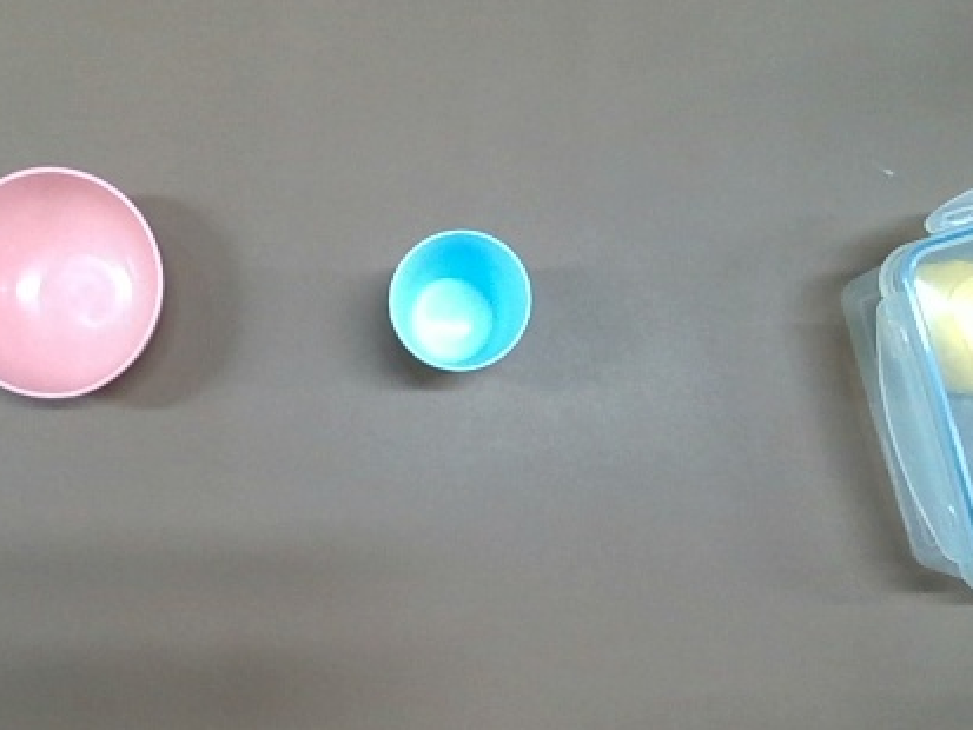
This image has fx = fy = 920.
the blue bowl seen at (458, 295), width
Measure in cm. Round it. 8 centimetres
